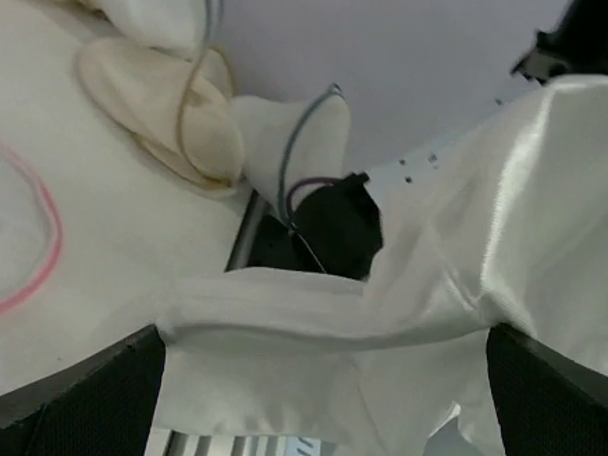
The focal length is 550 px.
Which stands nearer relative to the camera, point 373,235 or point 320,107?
point 373,235

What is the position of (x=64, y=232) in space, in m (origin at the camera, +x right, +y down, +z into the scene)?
(-0.185, 0.004, 0.430)

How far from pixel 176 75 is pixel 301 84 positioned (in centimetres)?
21.5

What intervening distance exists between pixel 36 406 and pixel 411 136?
2.321 feet

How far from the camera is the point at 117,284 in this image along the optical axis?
435 millimetres

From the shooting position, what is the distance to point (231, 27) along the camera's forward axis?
699 millimetres

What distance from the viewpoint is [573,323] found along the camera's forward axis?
0.139 m

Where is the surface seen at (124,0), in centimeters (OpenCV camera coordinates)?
(-18.0, -22.7, 56.9)

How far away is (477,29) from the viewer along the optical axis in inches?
26.08

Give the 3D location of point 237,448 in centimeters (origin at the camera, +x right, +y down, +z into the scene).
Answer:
(-5.2, 17.3, 41.7)

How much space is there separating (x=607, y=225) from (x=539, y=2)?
1.969 ft

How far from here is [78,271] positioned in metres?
0.417

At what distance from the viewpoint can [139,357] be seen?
129 millimetres

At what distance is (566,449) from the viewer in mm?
94

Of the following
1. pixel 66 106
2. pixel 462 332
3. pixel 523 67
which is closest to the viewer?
pixel 462 332

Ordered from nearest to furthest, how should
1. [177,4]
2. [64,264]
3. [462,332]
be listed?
[462,332]
[64,264]
[177,4]

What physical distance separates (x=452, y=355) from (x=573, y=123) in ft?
0.222

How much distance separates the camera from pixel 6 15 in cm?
53.4

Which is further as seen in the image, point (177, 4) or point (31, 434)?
point (177, 4)

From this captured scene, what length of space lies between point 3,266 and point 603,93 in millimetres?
378

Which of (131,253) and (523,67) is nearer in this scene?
(523,67)

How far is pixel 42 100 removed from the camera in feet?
1.640

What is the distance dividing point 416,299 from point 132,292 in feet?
1.172
